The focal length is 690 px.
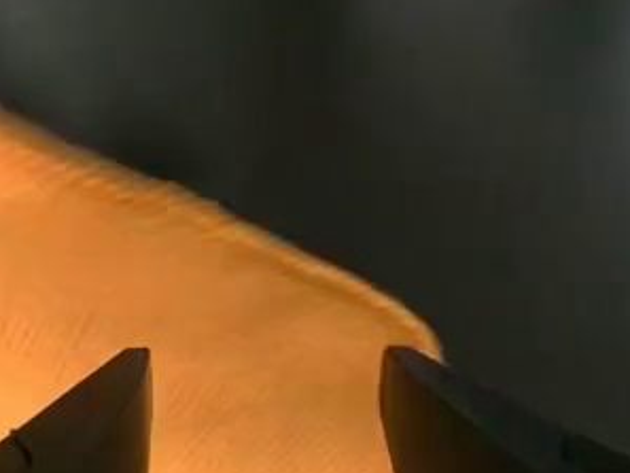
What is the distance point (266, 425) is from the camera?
0.161 m

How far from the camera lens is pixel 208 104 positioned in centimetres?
22.1

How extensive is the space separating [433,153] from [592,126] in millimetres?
52

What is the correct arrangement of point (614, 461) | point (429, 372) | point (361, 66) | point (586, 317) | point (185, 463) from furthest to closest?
point (361, 66) → point (586, 317) → point (185, 463) → point (429, 372) → point (614, 461)

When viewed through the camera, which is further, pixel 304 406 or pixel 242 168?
pixel 242 168

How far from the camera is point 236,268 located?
7.08 inches

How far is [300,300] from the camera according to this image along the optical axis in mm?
178

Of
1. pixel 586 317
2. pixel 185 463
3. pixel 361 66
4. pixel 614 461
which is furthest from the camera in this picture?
pixel 361 66

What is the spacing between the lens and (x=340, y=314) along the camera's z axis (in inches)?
6.96

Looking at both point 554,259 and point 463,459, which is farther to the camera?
point 554,259

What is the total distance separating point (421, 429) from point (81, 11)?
0.672 feet

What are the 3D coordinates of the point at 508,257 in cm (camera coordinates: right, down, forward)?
(5.2, 0.6, 20.1)

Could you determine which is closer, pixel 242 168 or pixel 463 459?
pixel 463 459

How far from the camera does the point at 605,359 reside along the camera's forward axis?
188 mm

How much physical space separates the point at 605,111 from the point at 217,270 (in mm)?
137

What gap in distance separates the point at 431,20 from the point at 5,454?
22.0 centimetres

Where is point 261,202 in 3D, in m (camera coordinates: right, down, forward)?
(-0.016, -0.010, 0.203)

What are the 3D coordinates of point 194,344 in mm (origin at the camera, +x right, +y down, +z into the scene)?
(-31, 27, 170)

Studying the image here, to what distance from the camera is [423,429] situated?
9.2cm

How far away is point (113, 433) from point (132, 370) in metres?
0.019

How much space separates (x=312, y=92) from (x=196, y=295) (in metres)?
0.086

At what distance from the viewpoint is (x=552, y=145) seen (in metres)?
0.224

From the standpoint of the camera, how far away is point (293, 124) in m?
0.220
